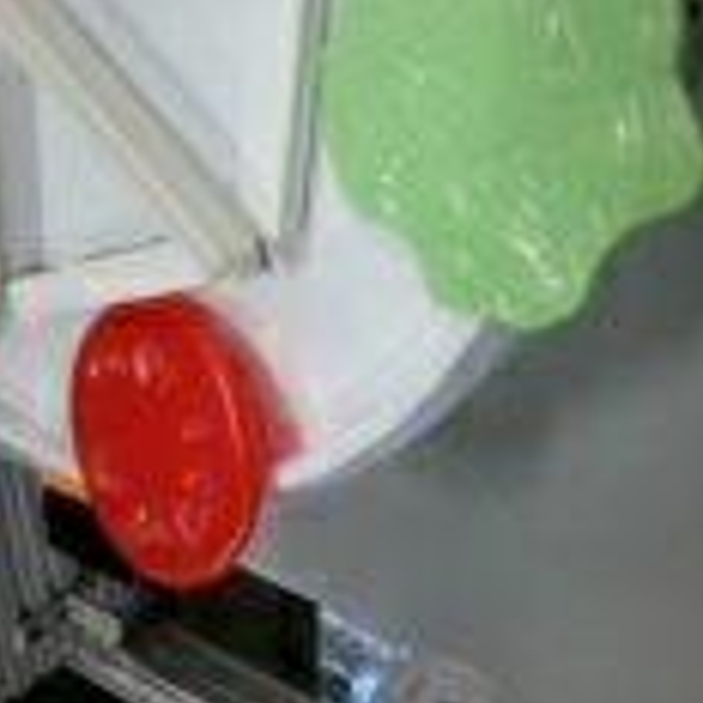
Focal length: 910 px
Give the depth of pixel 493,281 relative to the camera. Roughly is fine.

That's 15 cm.

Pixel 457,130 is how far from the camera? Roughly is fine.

It's 14 cm away.

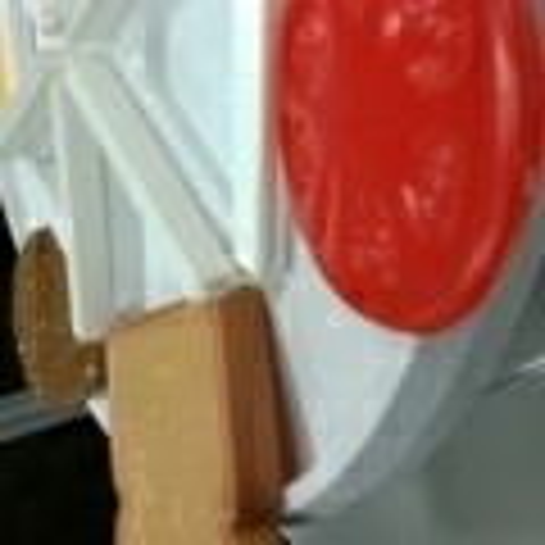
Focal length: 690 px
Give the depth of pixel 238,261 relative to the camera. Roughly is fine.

That's 15 cm.

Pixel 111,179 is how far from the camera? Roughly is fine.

It's 20 cm away.

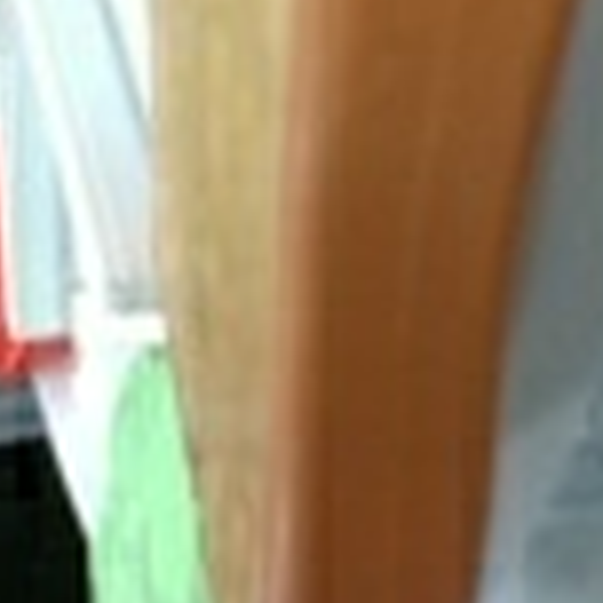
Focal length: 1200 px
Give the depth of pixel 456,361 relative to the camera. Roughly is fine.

That's 6 cm.

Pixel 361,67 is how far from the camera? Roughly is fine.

It's 5 cm away.

